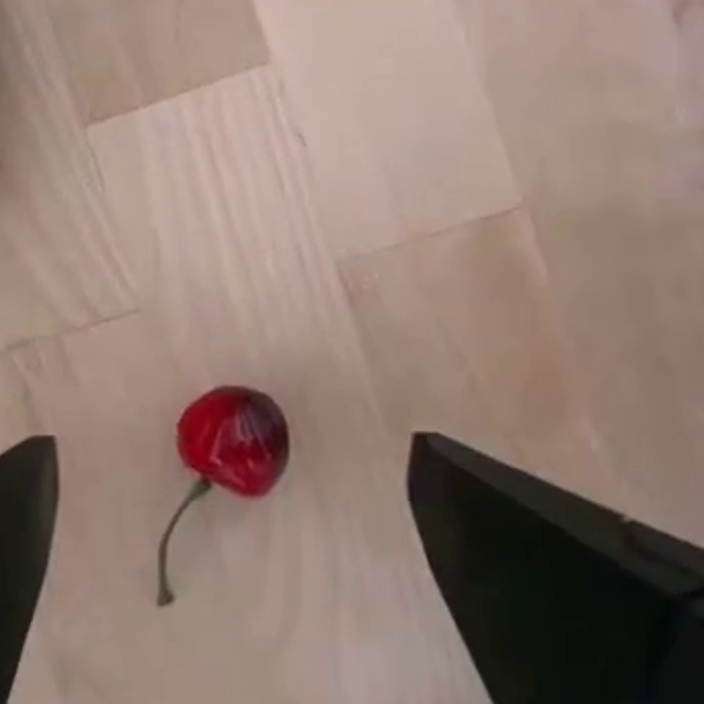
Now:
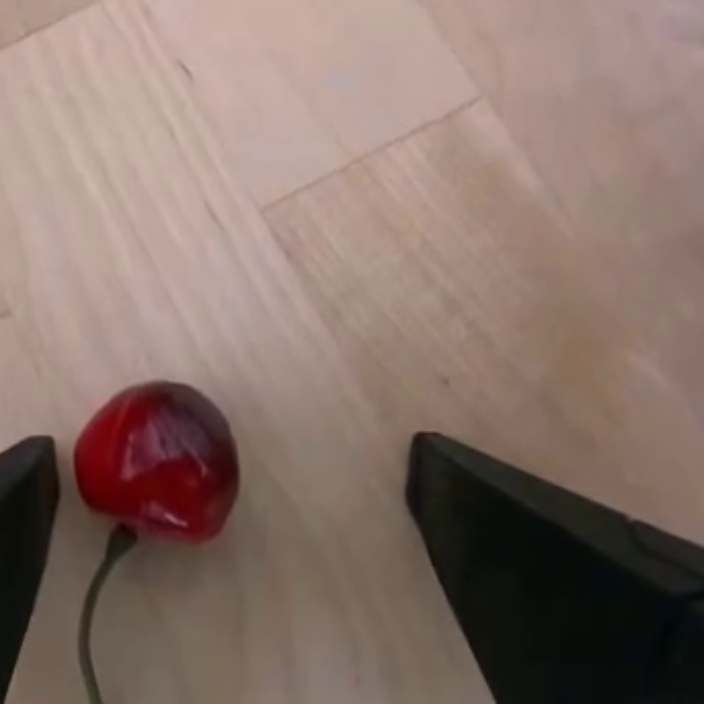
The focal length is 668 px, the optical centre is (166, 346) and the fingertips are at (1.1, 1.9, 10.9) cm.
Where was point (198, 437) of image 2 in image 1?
[267, 431]
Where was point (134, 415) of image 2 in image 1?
[226, 408]
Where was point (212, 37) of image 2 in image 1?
[328, 118]
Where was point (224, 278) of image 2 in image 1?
[300, 309]
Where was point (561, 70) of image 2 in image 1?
[589, 195]
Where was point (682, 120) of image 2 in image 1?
[671, 251]
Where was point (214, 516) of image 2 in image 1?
[266, 483]
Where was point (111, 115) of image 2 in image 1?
[240, 168]
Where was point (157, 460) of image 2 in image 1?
[237, 442]
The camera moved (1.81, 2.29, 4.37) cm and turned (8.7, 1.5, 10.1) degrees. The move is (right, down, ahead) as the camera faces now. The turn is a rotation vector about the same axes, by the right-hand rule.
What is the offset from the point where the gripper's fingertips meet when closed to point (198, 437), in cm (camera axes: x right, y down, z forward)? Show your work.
Match in image 1: (267, 431)
Lens distortion: small
With the camera's turn undone = (267, 431) rotated by (-8.7, -1.5, -10.1) degrees = (275, 518)
Shift in y = 518 - 437 = 81 px
Pixels from centre = 518 - 346 = 172 px
Depth = (focal length · move down - pixels from centre · move ahead) / shift = (668 · 2.29 - 172 · 4.37) / 81 = (1529.72 - 751.64) / 81 = 778.08 / 81 = 9.6 cm
Right of the camera = (x - centre x) · depth / focal length = (198 - 166) · 9.6 / 668 = 0.5 cm
Down from the camera = (y - centre y) · depth / focal length = (437 - 346) · 9.6 / 668 = 1.3 cm
Offset = (right, down, depth) - fingertips = (0.5, 1.3, 9.6) - (1.1, 1.9, 10.9) = (-0.6, -0.6, -1.3) cm
Between the fingers? yes
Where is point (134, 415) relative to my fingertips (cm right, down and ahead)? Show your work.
Match in image 1: (226, 408)
Lens distortion: small
With the camera's turn undone = (226, 408) rotated by (-8.7, -1.5, -10.1) degrees = (229, 501)
Shift in x = 229 - 134 = 95 px
Pixels from centre = 229 - 166 = 63 px
Depth = (focal length · move right - pixels from centre · move ahead) / shift = (668 · 1.81 - 63 · 4.37) / 95 = (1209.08 - 275.31) / 95 = 933.77 / 95 = 9.8 cm
Right of the camera = (x - centre x) · depth / focal length = (134 - 166) · 9.8 / 668 = -0.5 cm
Down from the camera = (y - centre y) · depth / focal length = (415 - 346) · 9.8 / 668 = 1.0 cm
Offset = (right, down, depth) - fingertips = (-0.5, 1.0, 9.8) - (1.1, 1.9, 10.9) = (-1.6, -0.9, -1.1) cm
Between the fingers? maybe
